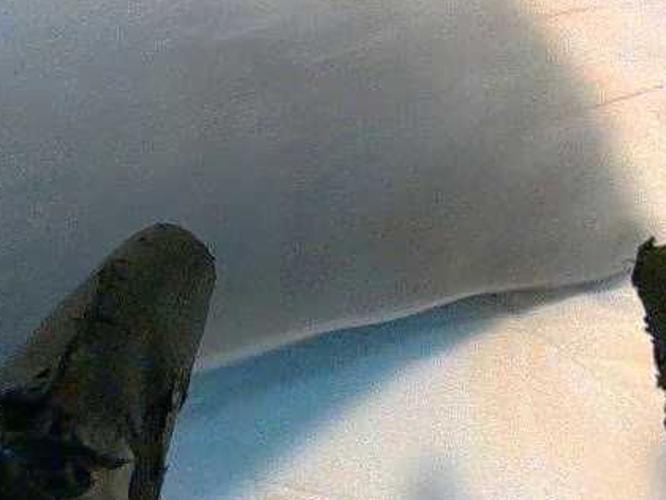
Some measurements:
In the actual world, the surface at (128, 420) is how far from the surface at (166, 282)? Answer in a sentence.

The straight-line distance between the surface at (128, 420) and the surface at (166, 282) is 2.1 cm.

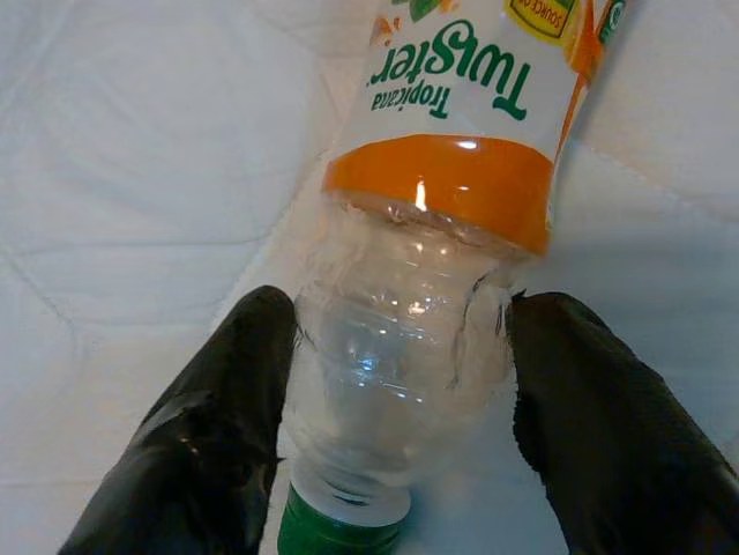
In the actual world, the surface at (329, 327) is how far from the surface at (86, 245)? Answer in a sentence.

The straight-line distance between the surface at (329, 327) and the surface at (86, 245) is 8.7 cm.

